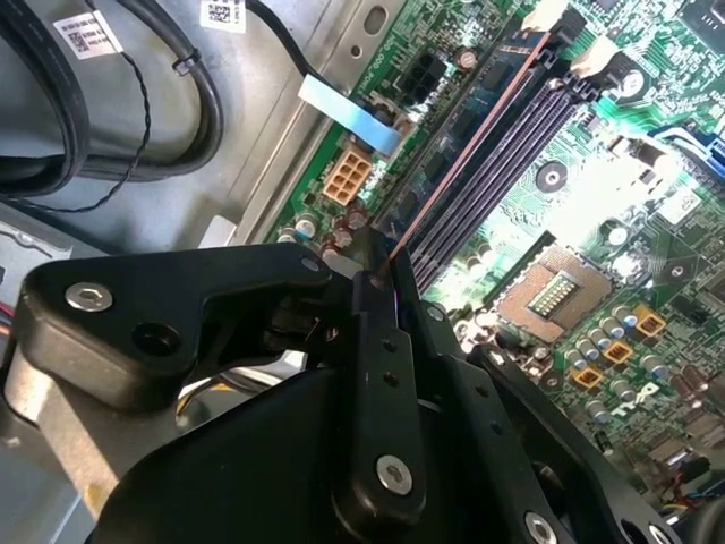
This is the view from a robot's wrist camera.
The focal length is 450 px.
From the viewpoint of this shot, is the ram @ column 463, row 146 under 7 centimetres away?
No
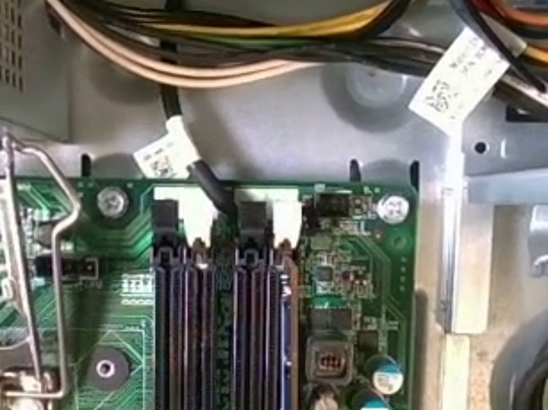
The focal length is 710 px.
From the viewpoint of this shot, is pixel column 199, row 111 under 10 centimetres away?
No
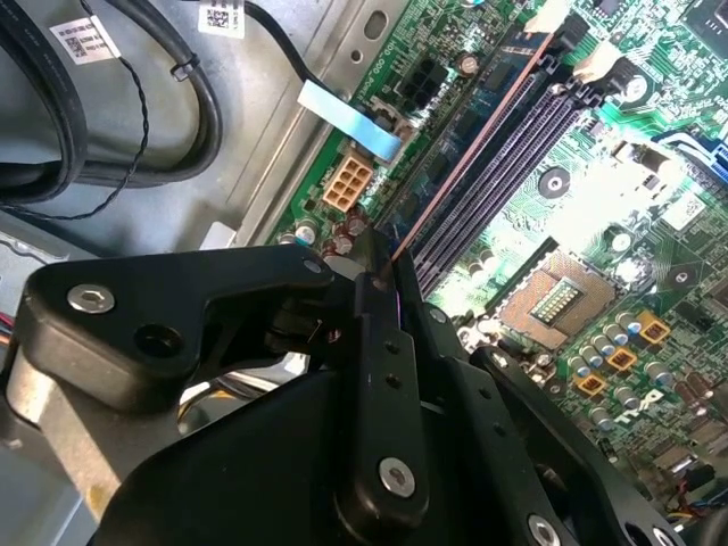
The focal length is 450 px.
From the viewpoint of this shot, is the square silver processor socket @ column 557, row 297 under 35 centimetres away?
Yes
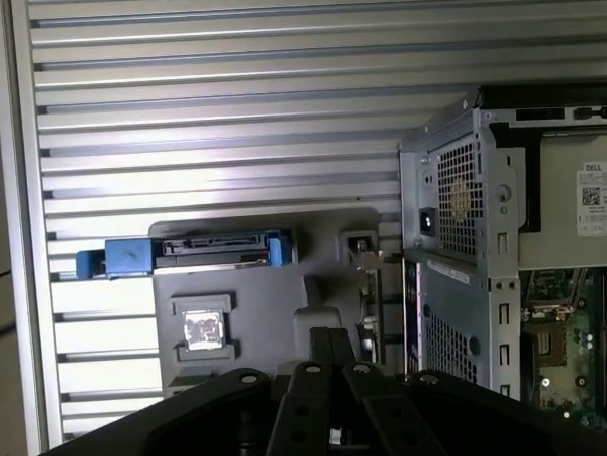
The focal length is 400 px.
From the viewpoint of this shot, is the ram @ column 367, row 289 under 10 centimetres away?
No
